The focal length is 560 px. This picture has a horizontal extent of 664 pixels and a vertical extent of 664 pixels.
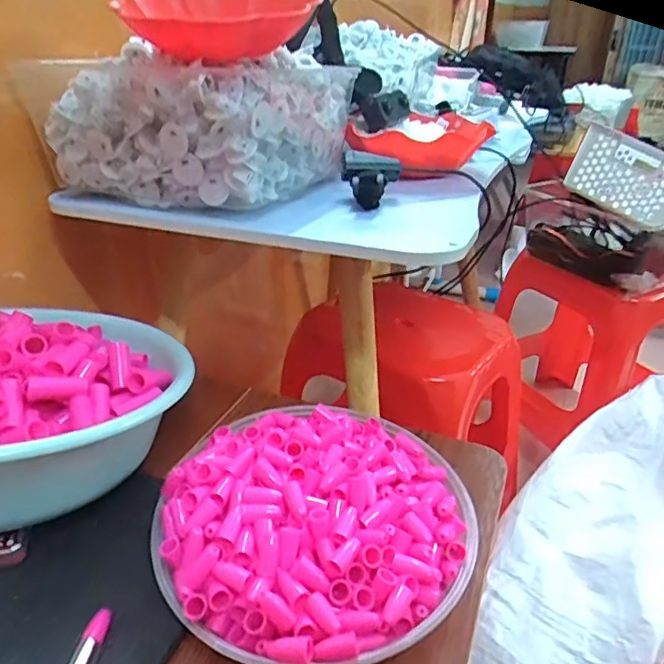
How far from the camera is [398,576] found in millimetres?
366

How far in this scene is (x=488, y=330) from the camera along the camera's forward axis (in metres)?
0.91

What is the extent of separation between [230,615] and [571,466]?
79.2 cm

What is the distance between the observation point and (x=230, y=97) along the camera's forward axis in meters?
0.53

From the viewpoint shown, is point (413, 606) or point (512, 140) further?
point (512, 140)

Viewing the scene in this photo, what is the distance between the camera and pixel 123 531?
0.45m

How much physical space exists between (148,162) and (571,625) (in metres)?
0.84

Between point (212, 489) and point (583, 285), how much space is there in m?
0.85

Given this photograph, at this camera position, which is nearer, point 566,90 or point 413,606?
point 413,606

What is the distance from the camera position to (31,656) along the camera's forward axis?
1.203ft

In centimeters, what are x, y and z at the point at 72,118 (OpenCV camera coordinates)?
(-27.2, -22.3, 59.5)

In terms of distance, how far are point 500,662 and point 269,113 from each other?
78.4cm

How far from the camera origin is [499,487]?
509 millimetres

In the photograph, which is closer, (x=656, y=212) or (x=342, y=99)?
(x=342, y=99)

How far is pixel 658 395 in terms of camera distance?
40.33 inches

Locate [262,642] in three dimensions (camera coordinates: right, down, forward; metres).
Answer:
(-0.041, 0.183, 0.335)

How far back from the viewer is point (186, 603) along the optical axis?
0.35m

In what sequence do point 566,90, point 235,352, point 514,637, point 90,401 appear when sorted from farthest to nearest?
point 566,90 → point 235,352 → point 514,637 → point 90,401

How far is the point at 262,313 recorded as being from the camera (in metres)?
1.60

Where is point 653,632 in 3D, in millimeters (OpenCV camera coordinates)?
(428, 399, 745)

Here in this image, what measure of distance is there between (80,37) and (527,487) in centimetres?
94.7

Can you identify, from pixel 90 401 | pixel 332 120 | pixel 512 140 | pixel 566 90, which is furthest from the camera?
pixel 566 90

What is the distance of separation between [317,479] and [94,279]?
0.49m
